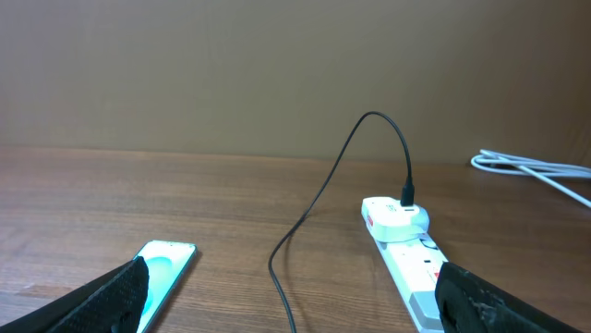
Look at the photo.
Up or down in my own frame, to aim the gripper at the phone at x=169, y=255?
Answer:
down
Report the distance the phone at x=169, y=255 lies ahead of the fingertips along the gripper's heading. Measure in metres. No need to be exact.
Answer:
0.21
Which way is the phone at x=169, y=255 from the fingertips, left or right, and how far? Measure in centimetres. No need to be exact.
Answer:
15 to the left
